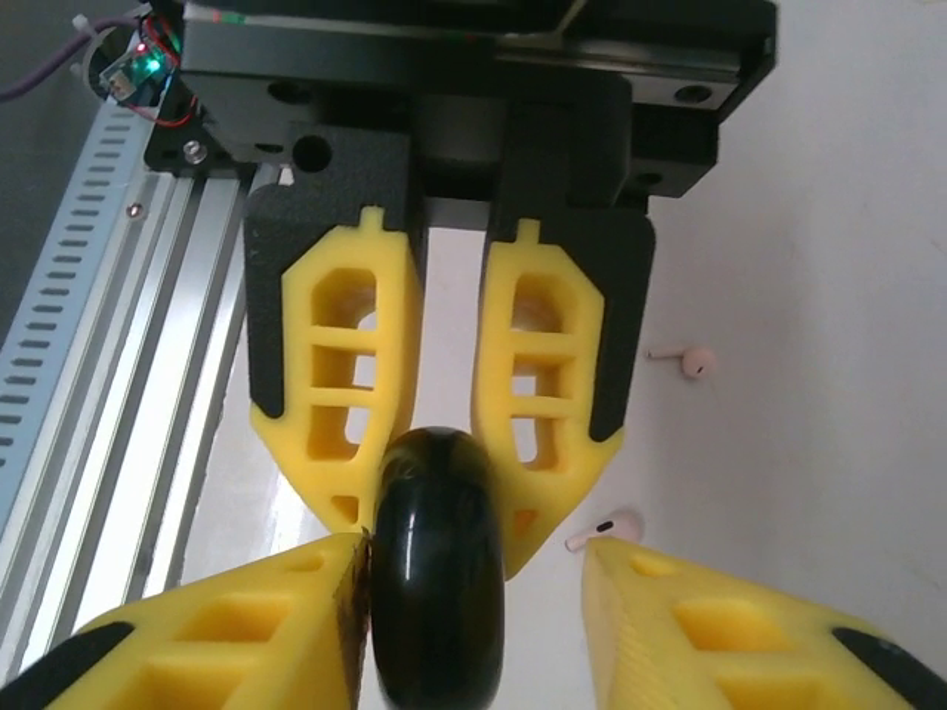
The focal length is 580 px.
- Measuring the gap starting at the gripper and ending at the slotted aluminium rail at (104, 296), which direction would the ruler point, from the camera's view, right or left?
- Left
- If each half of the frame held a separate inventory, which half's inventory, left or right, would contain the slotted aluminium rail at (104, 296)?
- Left
